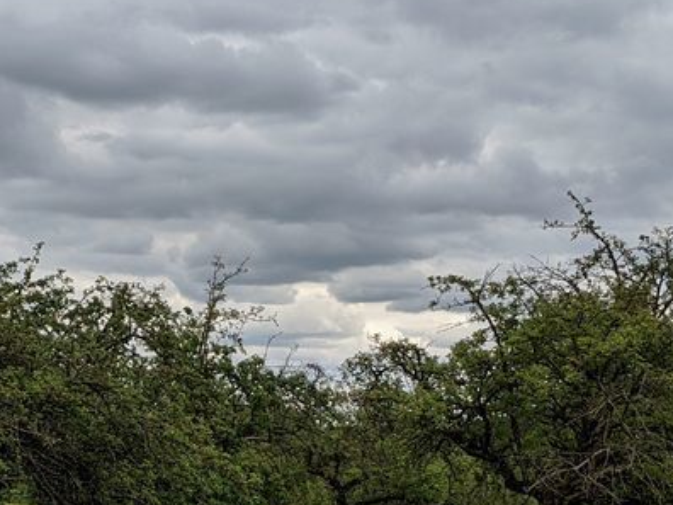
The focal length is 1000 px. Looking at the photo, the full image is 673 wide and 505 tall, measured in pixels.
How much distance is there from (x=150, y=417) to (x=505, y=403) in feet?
21.9

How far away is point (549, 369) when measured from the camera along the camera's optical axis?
57.9 ft

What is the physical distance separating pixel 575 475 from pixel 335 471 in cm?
1326

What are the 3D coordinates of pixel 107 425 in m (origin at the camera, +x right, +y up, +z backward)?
(-3.30, -2.50, -13.96)

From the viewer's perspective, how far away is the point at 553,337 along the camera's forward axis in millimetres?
17837

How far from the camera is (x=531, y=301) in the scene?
734 inches

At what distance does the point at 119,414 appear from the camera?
13.7 meters

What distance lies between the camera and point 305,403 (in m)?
24.6

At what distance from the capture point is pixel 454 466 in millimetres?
19938

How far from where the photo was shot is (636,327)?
1775cm

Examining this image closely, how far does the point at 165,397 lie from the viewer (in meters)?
15.6

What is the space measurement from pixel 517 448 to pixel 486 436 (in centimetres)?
114

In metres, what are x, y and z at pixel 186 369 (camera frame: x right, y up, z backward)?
(-2.79, -2.17, -18.14)

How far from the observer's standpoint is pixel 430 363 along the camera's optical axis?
704 inches

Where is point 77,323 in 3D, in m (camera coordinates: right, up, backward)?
(-4.73, -1.29, -17.69)

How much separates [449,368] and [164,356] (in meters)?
5.26

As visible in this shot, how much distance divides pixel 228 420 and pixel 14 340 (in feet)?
26.2
